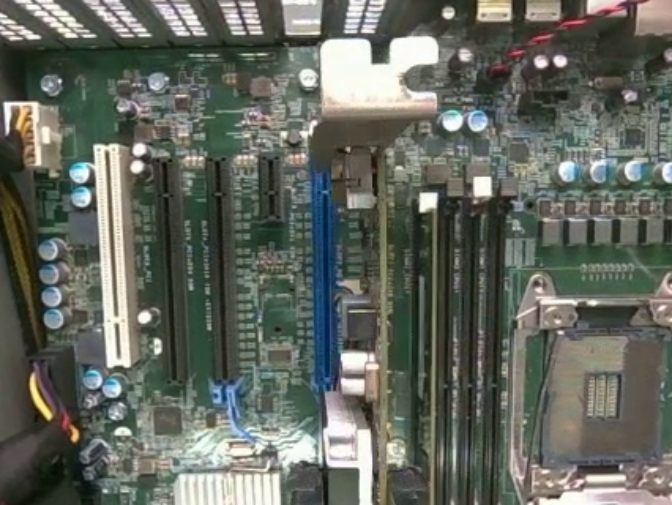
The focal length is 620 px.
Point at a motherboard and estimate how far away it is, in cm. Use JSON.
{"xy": [551, 251], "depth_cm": 25.3}
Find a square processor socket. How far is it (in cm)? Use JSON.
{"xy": [604, 392], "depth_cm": 26.1}
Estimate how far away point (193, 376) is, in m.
0.258
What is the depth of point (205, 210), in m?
0.249
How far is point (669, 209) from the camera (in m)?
0.251
